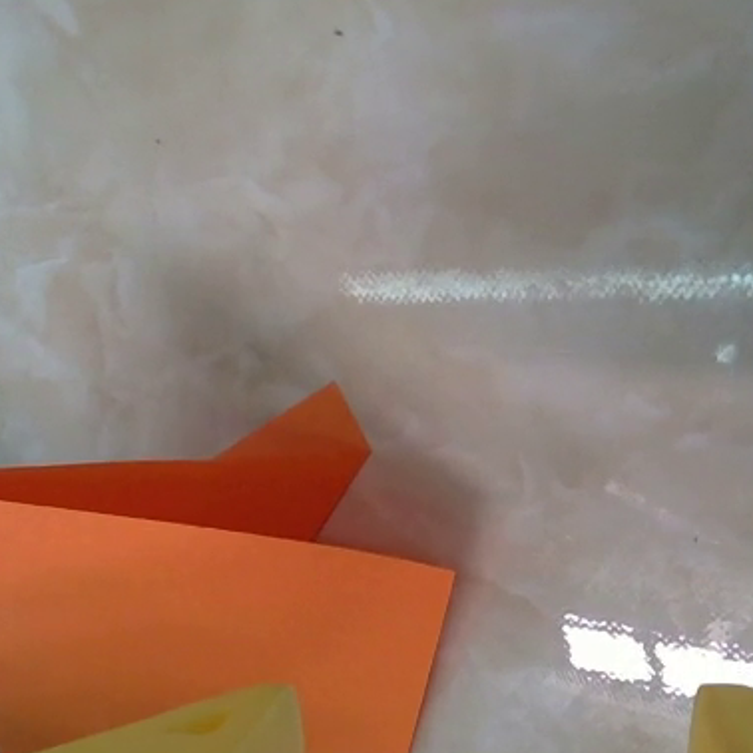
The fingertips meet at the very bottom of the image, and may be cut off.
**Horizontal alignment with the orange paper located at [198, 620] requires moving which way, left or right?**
left

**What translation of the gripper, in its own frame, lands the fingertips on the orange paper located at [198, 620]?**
left by 0.053 m, down by 0.020 m, forward by 0.042 m

